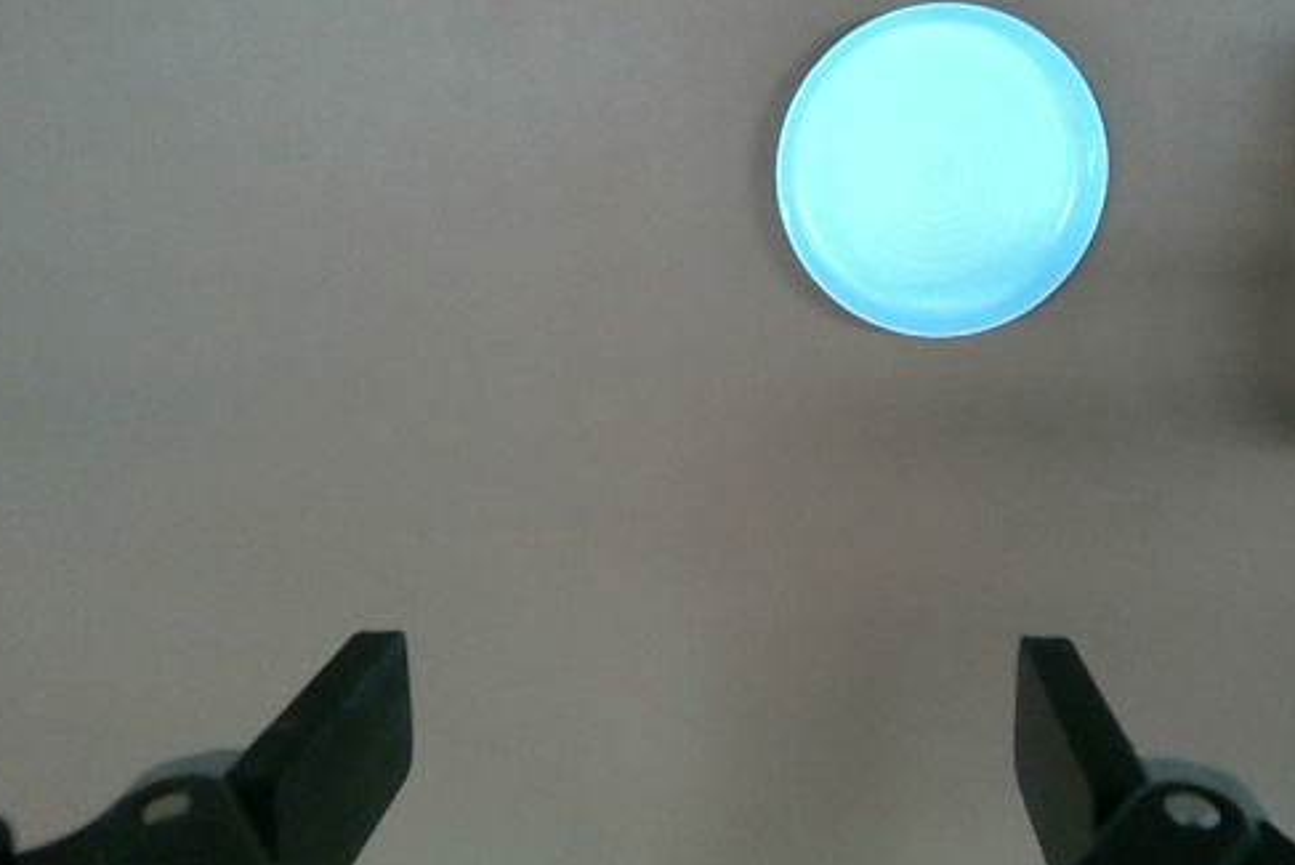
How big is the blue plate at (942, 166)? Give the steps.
Actual size ≈ 18.4 cm
Edges: (942, 3), (942, 336)
Apparent size = 336 − 3 = 333 px
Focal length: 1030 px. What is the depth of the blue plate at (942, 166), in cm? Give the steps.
Distance = focal length × actual size ÷ apparent size = 1030 × 18.4 ÷ 333 = 56.9 cm
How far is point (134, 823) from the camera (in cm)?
10.2
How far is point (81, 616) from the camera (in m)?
0.627
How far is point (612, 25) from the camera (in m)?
0.574
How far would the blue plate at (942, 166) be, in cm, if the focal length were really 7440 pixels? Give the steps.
Distance = focal length × actual size ÷ apparent size = 7440 × 18.4 ÷ 333 = 411.1 cm
